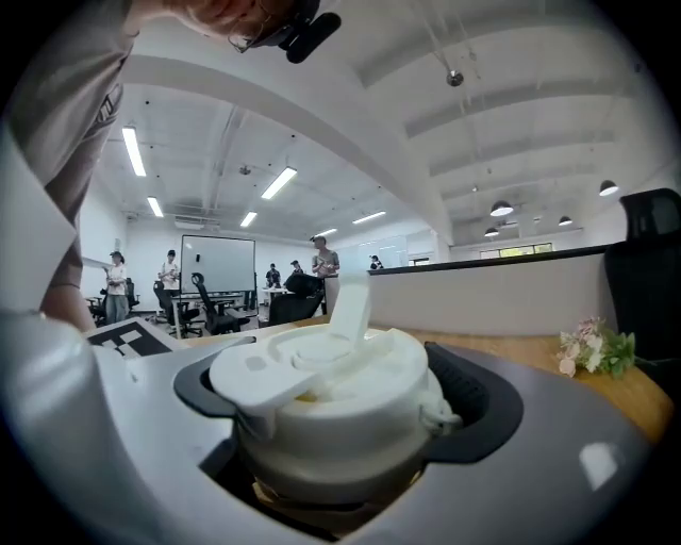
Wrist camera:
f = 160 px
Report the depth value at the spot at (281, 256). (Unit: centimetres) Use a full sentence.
The z-distance from the camera to the spot at (281, 256) is 620.6 centimetres.
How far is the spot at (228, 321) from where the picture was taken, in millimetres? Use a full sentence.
The range from the camera to the spot at (228, 321) is 1801 millimetres.
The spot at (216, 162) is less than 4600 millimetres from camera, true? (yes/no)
yes
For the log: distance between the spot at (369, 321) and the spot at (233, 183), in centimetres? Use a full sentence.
The 3D distance between the spot at (369, 321) and the spot at (233, 183) comes to 484.8 centimetres.
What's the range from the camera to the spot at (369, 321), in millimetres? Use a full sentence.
Along the camera's viewing axis, the spot at (369, 321) is 777 millimetres out.
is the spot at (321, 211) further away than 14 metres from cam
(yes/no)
no
